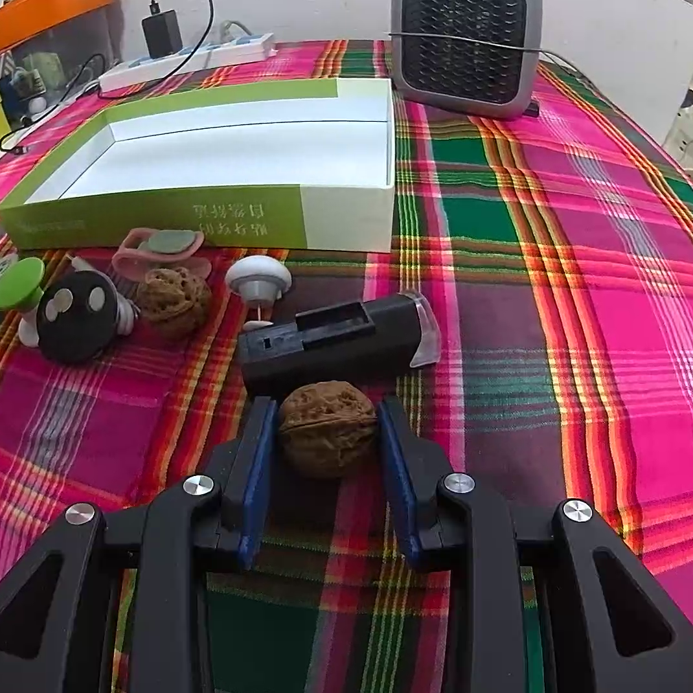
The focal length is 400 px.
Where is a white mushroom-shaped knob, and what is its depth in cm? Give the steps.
Pixel: (258, 280)
Opposite edges: (239, 259), (280, 299)
Span in the image = √((280 − 239)² + (299 − 259)²) = 57 px
Actual span ≈ 2.2 cm
Distance = focal length × actual span ÷ span in the image = 400 × 2.2 ÷ 57 = 15.4 cm
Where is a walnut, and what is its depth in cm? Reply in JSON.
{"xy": [172, 299], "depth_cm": 13.8}
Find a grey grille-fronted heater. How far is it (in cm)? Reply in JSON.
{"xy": [465, 43], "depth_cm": 23.0}
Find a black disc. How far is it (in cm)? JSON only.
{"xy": [77, 315], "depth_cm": 14.6}
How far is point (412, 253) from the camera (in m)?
0.177
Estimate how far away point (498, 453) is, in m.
0.115
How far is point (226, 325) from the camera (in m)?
0.159
